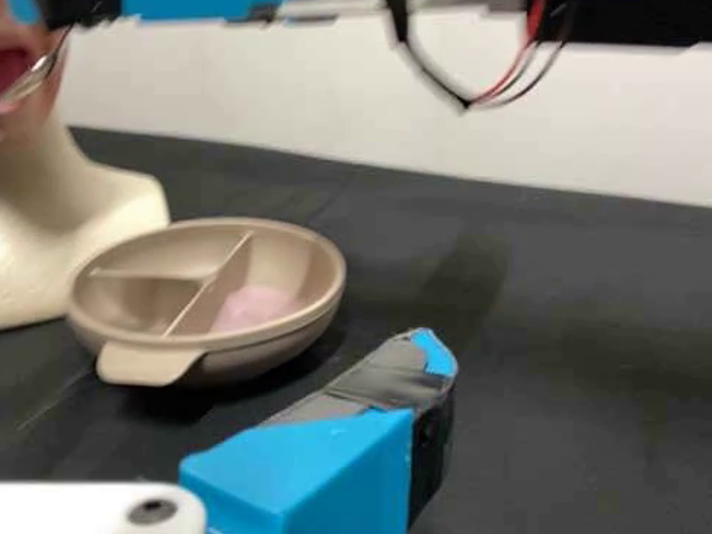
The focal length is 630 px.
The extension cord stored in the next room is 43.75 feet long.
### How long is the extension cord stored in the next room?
43.75 feet

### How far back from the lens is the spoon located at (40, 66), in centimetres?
36.6 cm

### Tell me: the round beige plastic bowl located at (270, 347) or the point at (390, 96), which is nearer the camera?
the round beige plastic bowl located at (270, 347)

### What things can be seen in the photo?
Divided bowl, mannequin head, spoon, wires, blue gripper parts

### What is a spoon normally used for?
Scooping and eating food

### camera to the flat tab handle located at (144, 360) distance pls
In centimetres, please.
32.9 cm

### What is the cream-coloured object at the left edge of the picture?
It is a mannequin head and neck, only partly in view.

